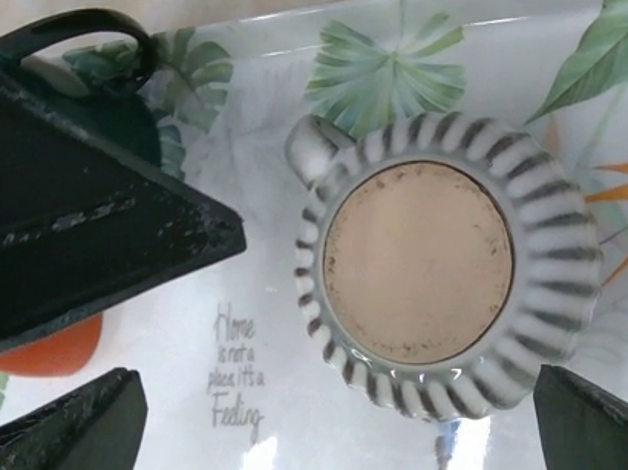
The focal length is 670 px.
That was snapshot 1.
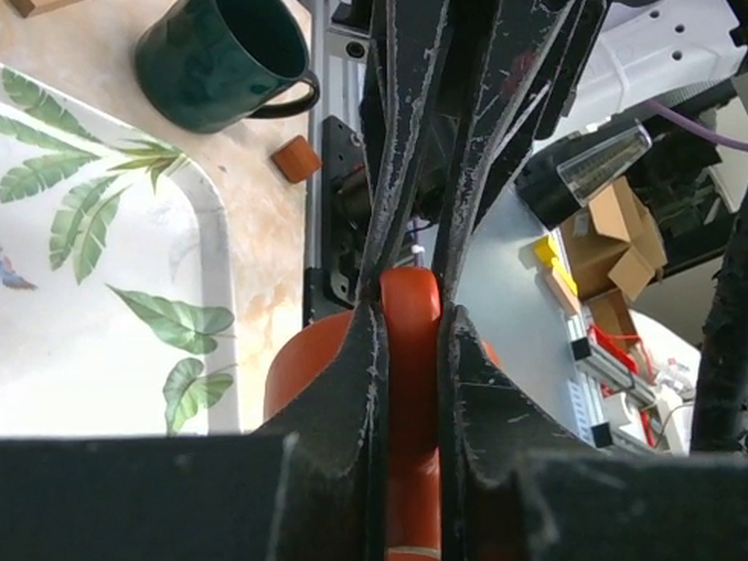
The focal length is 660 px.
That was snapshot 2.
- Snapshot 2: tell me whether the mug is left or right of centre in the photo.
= left
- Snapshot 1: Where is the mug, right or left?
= right
